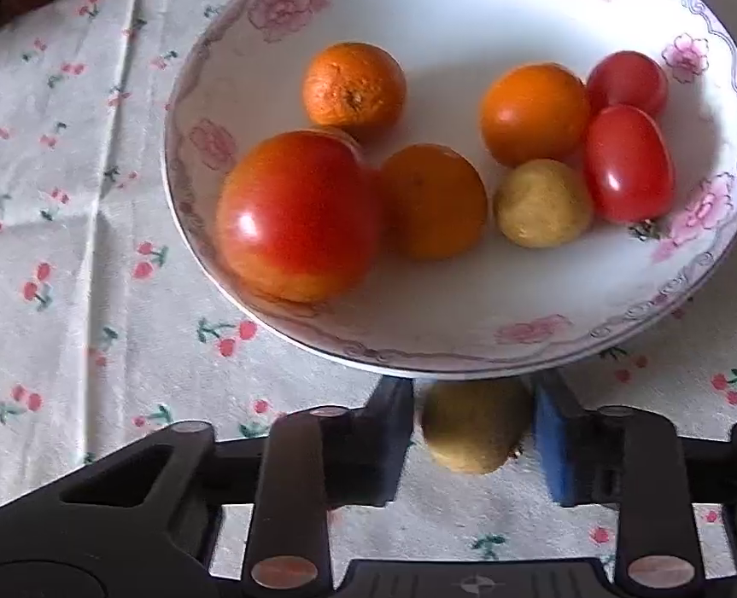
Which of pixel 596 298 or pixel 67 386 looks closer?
pixel 596 298

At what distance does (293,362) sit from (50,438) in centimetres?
8.6

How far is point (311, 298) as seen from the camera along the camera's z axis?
15.6cm

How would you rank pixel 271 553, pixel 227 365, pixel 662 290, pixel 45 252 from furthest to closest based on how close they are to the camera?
1. pixel 45 252
2. pixel 227 365
3. pixel 662 290
4. pixel 271 553

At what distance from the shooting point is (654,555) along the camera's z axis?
0.063 meters

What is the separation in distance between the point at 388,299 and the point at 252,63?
10.1 centimetres

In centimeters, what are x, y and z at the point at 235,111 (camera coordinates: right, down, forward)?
(-4.6, -6.2, 20.6)

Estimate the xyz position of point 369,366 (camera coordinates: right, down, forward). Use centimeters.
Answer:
(0.0, 1.5, 14.5)

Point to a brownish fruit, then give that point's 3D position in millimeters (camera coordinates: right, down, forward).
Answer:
(476,424), at (24, 29, 145)

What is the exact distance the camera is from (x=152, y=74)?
248 millimetres

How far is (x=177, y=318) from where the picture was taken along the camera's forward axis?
0.648 ft

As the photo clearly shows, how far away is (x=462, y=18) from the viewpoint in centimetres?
22.3

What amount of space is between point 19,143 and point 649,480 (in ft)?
0.880

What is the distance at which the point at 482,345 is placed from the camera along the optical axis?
0.504 ft

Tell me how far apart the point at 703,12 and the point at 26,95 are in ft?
0.941

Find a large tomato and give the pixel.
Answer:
(300, 216)

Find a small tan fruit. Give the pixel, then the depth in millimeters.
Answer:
(545,204), 163 millimeters

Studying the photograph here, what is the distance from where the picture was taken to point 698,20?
179 mm

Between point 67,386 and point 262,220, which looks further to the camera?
point 67,386

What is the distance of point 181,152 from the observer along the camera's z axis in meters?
0.185
